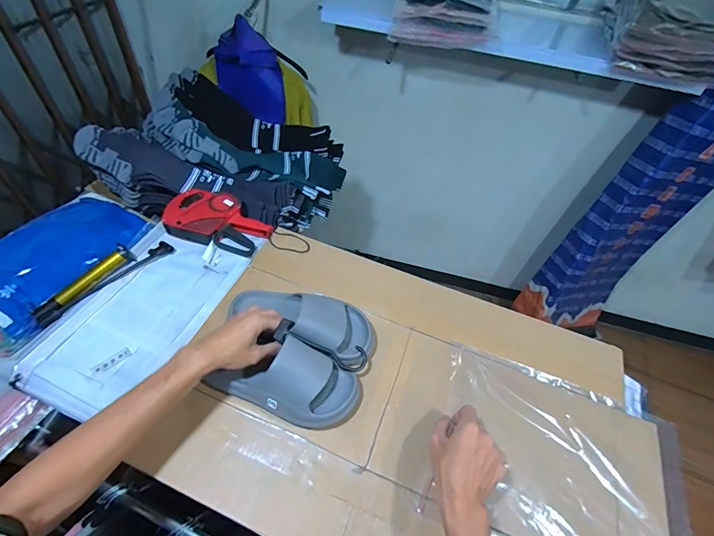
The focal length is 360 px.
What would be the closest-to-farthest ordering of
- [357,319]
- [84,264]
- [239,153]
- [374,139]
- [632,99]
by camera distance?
[357,319], [84,264], [239,153], [632,99], [374,139]

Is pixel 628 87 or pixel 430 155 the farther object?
pixel 430 155

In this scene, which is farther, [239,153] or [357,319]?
[239,153]

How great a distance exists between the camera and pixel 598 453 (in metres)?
0.581

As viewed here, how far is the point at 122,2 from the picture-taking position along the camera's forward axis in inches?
61.95

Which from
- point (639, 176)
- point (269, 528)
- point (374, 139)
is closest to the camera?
point (269, 528)

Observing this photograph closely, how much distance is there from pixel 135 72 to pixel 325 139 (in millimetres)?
1396

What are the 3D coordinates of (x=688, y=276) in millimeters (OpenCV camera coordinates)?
(1528, 38, 1671)

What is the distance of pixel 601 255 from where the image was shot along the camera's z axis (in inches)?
56.77

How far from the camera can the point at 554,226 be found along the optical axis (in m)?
1.688

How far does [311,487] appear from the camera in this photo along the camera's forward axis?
0.524 metres

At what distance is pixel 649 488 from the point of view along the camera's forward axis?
0.559m

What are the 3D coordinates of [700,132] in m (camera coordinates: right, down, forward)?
(1.039, -0.410, 1.100)

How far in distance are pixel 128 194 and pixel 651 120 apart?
1757mm

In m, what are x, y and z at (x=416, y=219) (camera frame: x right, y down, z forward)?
(0.310, -0.255, 1.894)

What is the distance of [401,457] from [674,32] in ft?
4.163

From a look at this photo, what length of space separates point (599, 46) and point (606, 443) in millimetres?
1240

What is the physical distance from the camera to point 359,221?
6.345 ft

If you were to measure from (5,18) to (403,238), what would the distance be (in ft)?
6.063

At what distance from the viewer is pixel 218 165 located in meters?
0.967

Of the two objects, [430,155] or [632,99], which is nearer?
[632,99]

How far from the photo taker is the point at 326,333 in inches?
23.49

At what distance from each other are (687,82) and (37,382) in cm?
164.8
